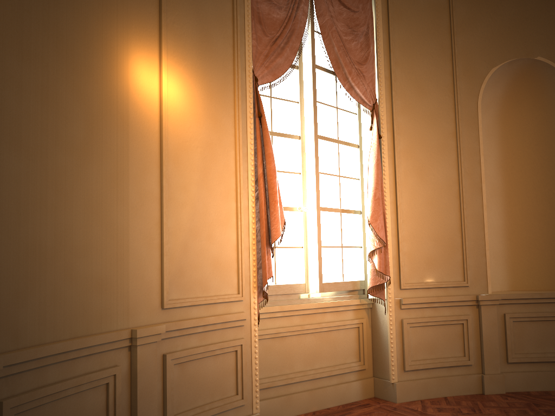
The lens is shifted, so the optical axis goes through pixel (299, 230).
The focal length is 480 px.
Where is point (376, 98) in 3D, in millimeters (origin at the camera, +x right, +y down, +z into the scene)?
(710, -1212, 4415)

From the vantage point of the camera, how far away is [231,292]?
331 centimetres

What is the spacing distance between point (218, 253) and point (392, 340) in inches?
72.1

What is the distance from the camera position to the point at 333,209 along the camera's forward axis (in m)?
4.17

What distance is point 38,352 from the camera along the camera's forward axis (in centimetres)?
202

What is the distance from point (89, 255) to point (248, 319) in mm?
1328

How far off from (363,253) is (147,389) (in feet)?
7.80

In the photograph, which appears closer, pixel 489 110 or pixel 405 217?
pixel 405 217

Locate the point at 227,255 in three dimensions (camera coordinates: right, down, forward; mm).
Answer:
(-497, 173, 3302)

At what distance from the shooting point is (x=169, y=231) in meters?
2.91

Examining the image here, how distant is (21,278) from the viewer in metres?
2.01

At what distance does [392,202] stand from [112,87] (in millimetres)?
2573

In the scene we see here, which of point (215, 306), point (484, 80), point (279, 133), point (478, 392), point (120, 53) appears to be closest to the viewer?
point (120, 53)

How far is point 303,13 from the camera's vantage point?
4.01m

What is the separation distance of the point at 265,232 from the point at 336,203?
0.99m

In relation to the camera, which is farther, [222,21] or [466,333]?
[466,333]

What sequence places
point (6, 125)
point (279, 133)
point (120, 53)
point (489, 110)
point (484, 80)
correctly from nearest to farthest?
point (6, 125) < point (120, 53) < point (279, 133) < point (484, 80) < point (489, 110)

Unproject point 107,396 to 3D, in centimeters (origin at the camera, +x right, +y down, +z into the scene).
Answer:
(-97, 84, 244)

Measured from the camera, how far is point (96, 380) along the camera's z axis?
2363 millimetres

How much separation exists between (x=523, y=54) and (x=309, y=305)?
3191 millimetres

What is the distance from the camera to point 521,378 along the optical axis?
173 inches

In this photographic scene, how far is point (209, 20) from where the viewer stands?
333 centimetres

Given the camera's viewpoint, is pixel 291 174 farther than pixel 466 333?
No
